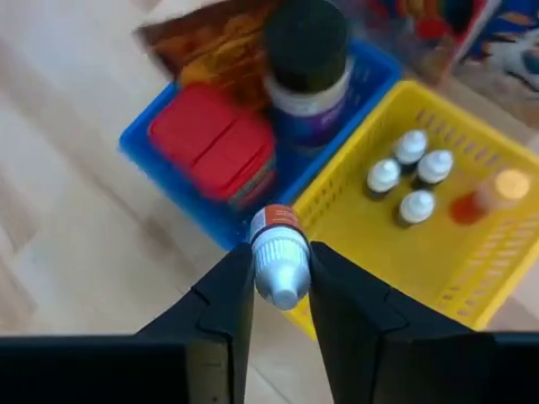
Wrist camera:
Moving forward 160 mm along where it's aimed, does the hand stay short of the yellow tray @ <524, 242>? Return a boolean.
false
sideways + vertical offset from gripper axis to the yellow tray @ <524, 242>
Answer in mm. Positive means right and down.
(+132, +32)
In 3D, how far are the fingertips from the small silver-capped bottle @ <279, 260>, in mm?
15
